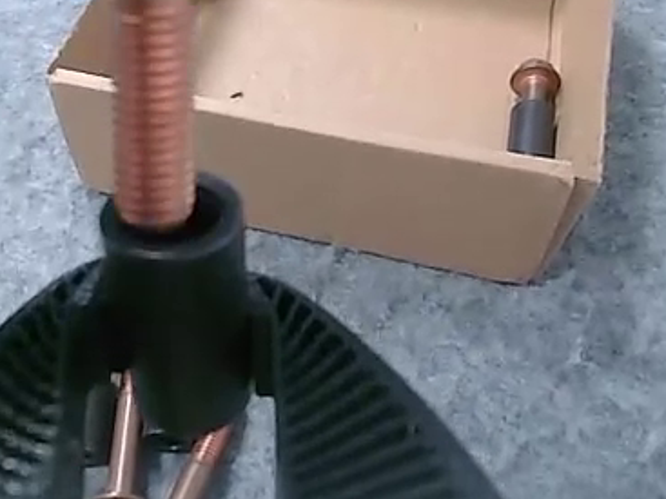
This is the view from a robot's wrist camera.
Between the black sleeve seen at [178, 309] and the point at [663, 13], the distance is 14.4 in.
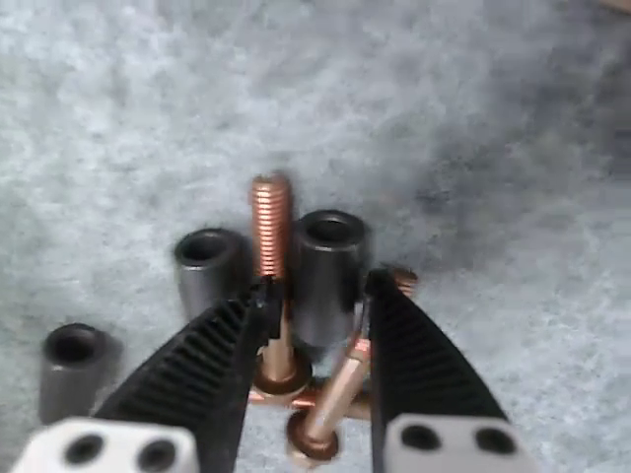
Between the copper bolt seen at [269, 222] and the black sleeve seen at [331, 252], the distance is 0.7 in.
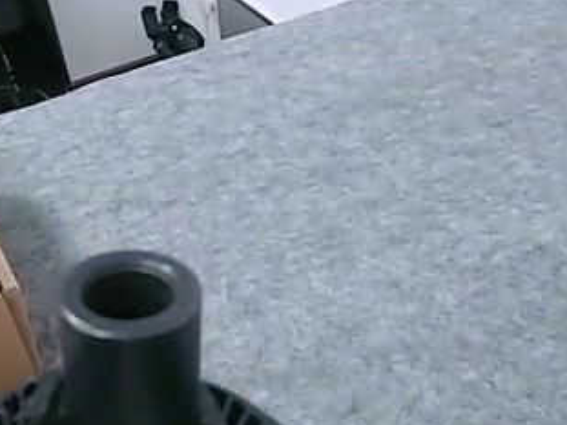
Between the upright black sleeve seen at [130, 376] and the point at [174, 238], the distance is 13.7 in.
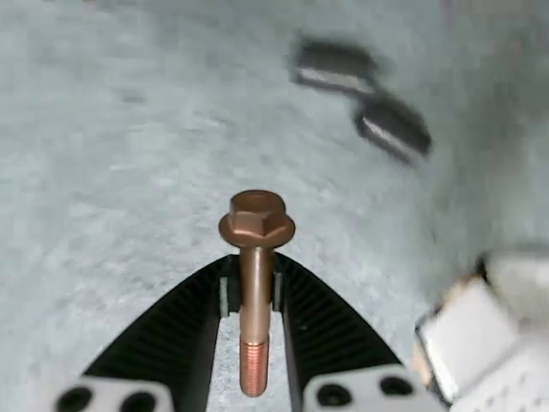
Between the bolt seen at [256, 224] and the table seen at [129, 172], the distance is 4.4 in.
